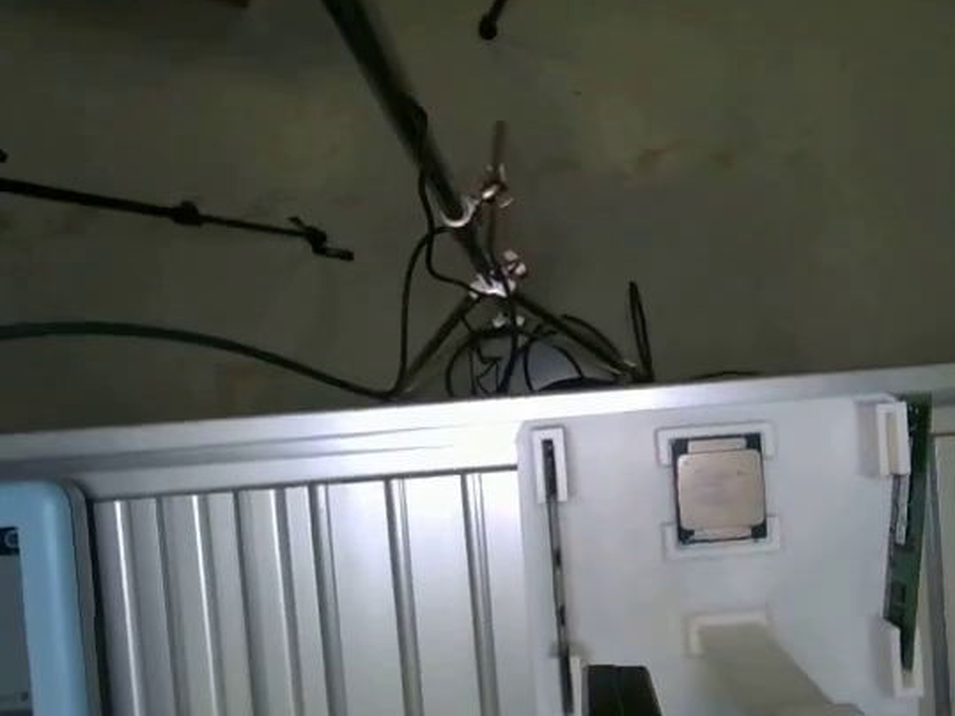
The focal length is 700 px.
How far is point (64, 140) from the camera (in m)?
1.223
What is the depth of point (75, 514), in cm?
33.0
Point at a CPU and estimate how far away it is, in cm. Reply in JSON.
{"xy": [720, 484], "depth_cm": 33.9}
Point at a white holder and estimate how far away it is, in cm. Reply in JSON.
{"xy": [782, 578], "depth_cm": 35.2}
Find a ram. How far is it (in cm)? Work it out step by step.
Location: (909, 527)
Endpoints: (898, 631), (917, 398)
Apparent size = sqrt((917 - 898)^2 + (631 - 398)^2) = 234 px
True size ≈ 11.5 cm
Distance from the camera = focal length * true size / apparent size = 700 * 11.5 / 234 = 34.4 cm
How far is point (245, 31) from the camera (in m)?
1.231
